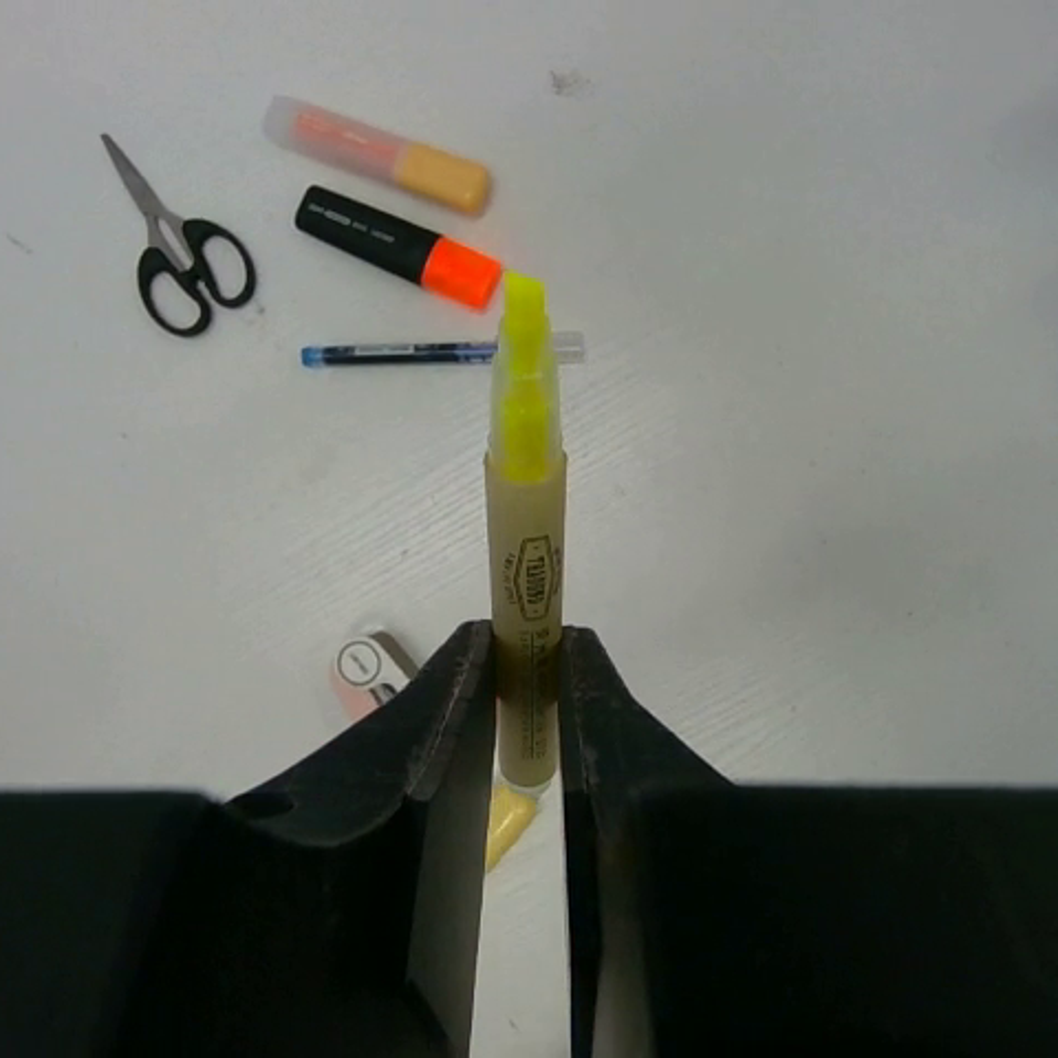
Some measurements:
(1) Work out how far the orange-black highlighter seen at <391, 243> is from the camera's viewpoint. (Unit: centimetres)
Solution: 42.1 centimetres
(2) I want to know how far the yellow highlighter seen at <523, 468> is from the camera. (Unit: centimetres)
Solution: 10.9 centimetres
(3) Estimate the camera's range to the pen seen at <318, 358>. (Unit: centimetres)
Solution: 43.1 centimetres
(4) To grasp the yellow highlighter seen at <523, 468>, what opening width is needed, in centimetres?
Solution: 1.0 centimetres
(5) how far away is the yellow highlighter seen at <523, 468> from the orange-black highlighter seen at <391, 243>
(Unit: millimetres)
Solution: 349 millimetres
